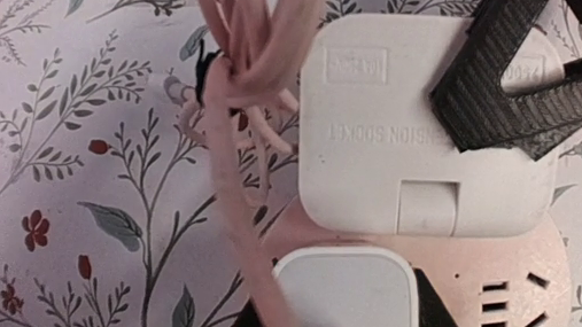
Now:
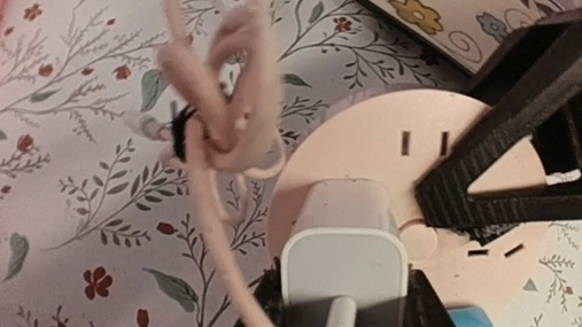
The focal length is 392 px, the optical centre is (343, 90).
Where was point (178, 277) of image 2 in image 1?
[117, 207]
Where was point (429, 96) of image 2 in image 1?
moved
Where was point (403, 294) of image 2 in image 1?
on the gripper
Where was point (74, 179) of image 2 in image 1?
[5, 113]
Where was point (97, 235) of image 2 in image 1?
[29, 172]
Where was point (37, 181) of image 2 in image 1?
out of view
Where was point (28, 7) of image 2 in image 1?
out of view
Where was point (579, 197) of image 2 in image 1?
moved
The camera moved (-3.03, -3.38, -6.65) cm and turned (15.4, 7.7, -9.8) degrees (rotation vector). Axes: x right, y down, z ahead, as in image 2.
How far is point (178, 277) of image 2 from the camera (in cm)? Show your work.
Same point in image 1: (117, 207)
Lens distortion: too large to triangulate
Depth by eye ≈ 16.9 cm
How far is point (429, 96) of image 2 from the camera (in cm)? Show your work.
Same point in image 1: it moved, so can't triangulate
Depth by eye ≈ 11.8 cm
